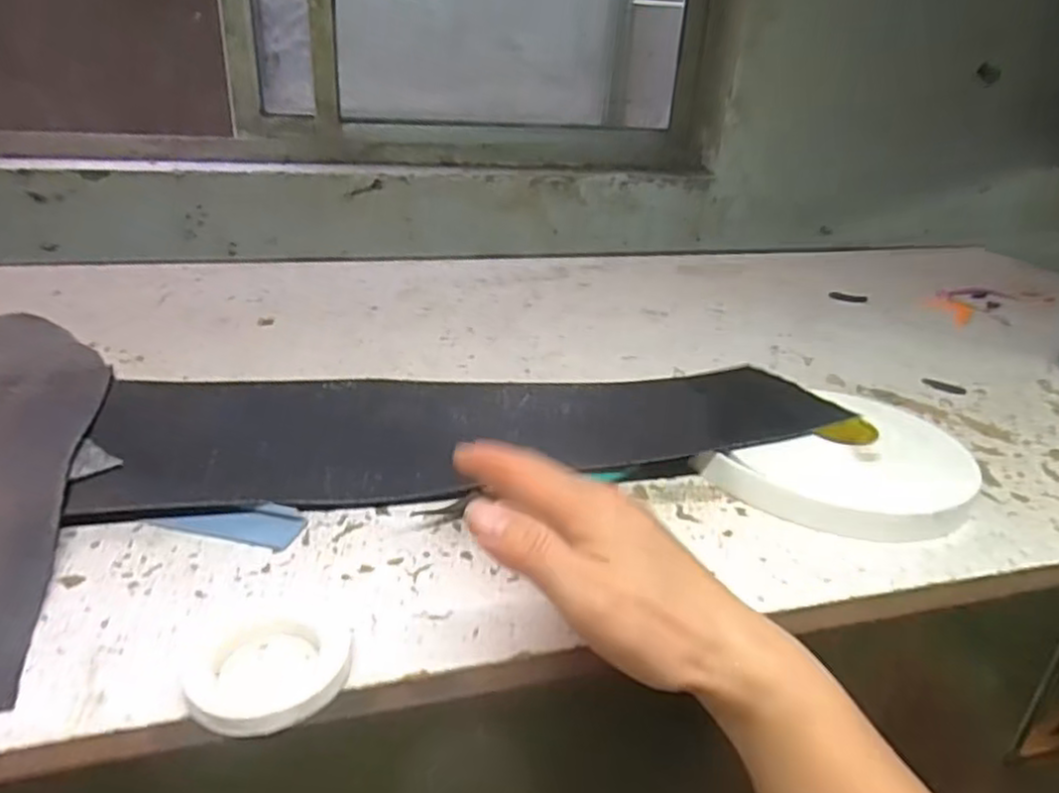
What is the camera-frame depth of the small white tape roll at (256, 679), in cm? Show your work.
Edges: (181, 670), (350, 670)
True size parallel to the image plane ≈ 6.7 cm
Size in pixels = 350 - 181 = 169 px
Focal length ≈ 720 px
Depth = focal length * true size / size in pixels = 720 * 6.7 / 169 = 28.5 cm
